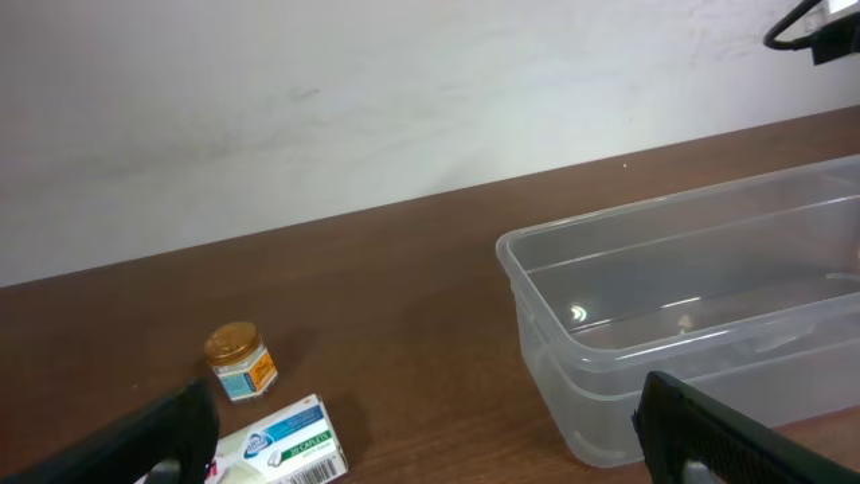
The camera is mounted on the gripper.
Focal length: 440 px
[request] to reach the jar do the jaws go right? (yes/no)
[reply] No
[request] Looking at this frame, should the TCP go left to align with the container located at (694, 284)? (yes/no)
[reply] No
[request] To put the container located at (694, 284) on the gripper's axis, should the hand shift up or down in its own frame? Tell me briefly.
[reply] Move down.
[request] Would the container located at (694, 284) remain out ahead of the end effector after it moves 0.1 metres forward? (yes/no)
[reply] Yes
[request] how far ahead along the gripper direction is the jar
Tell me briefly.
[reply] 0.177 metres from the fingertips.
